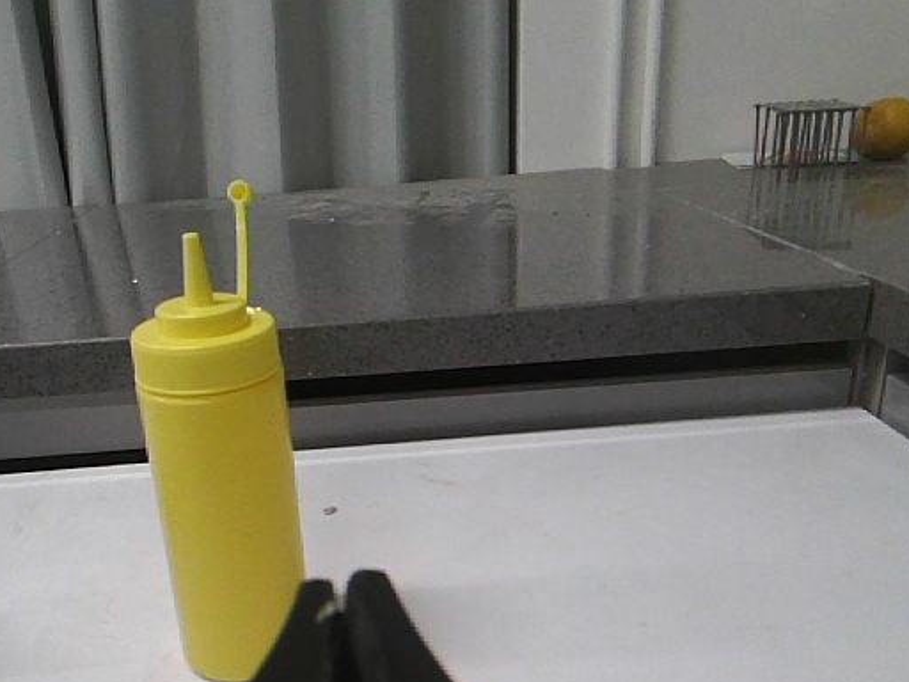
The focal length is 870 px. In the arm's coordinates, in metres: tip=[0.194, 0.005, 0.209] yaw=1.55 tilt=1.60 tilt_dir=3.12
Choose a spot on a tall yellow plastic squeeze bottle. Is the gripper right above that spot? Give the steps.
Tall yellow plastic squeeze bottle: at (219, 512)
Spot straight below the gripper: below the picture
Error right in the picture ≈ -0.068 m
Error up in the picture ≈ 0.222 m
Picture right, in the arm's axes = (cos(yaw), sin(yaw)) = (cos(1.55), sin(1.55)) = (0.021, 1.000)
Picture up, in the arm's axes = (-sin(yaw), cos(yaw)) = (-1.000, 0.021)
Move = error right × picture right + error up × picture up = -0.068 × (0.021, 1.000) + 0.222 × (-1.000, 0.021) = (-0.223, -0.063) m
Target = tip + move = (0.194, 0.005) + (-0.223, -0.063) = (-0.029, -0.058) m
Distance to move = √((-0.223)² + (-0.063)²) = 0.232 m
Lined up (within 0.02 m)? 0.232 ≥ 0.02, so no
